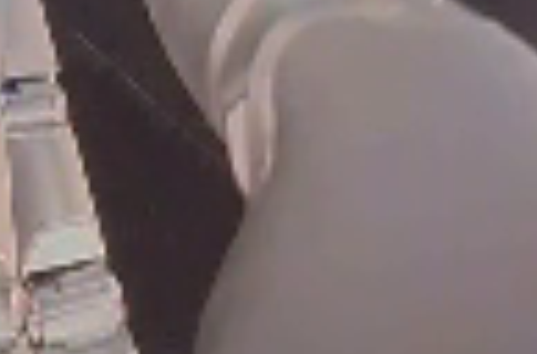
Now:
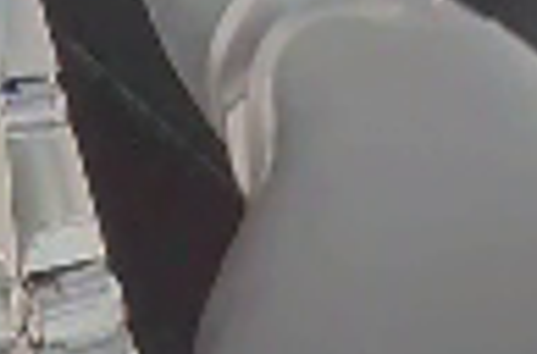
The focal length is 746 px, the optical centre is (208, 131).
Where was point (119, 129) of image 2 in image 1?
[121, 125]
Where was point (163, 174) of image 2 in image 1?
[167, 164]
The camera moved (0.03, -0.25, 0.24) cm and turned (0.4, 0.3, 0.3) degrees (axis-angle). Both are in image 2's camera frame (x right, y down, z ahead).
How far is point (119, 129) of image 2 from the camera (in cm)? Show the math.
In image 1: (121, 125)
Lens distortion: small
Corrected for the turn = (121, 125) rotated by (-0.4, -0.3, -0.3) degrees = (117, 131)
Disparity in x = 117 - 119 = -2 px, too small to triangulate
Depth ~ 99.6 cm
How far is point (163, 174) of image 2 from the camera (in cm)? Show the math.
In image 1: (167, 164)
Lens distortion: too large to triangulate
Depth ~ 101.3 cm
